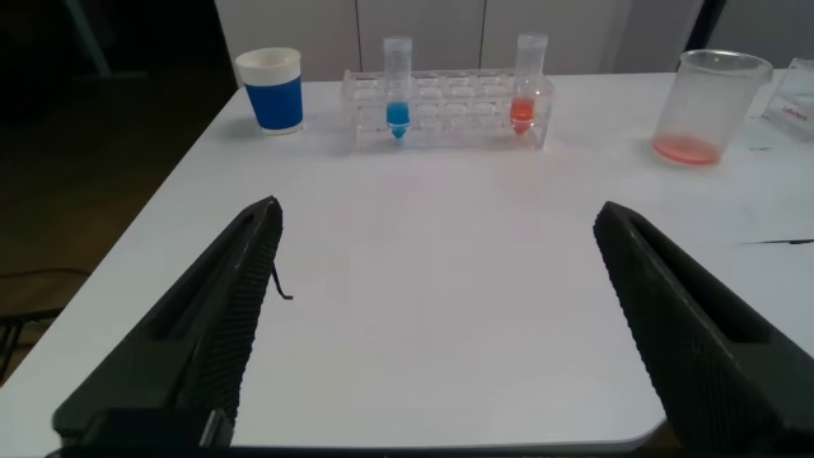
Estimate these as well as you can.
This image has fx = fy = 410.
- Would you say the blue-and-white paper cup at column 267, row 65 is wider than 0.1 m? True or false?
- false
- What's the physical length of the blue-and-white paper cup at column 267, row 65 (metres)?
- around 0.108 m
